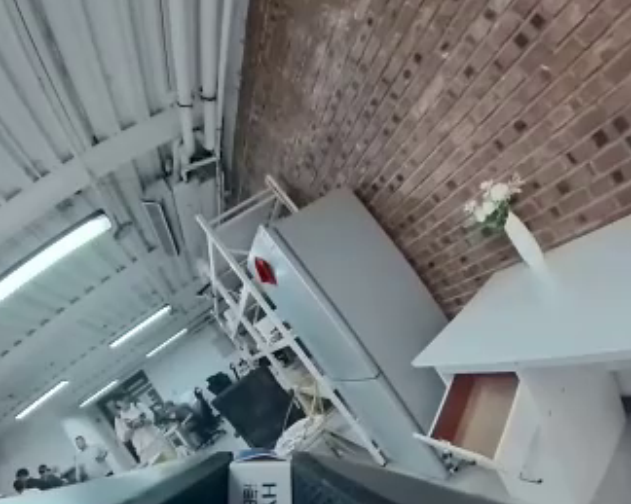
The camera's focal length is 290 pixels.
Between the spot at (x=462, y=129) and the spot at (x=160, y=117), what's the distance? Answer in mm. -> Looks like 2083 millimetres.
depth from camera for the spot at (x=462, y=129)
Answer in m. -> Its depth is about 1.099 metres.
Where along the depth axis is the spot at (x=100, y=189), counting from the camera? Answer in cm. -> Estimated at 203.4 centimetres.
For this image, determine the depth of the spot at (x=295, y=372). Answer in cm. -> Depth: 226.6 centimetres.
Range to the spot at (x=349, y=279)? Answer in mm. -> Looks like 1401 millimetres.
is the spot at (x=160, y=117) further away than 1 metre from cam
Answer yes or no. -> Yes
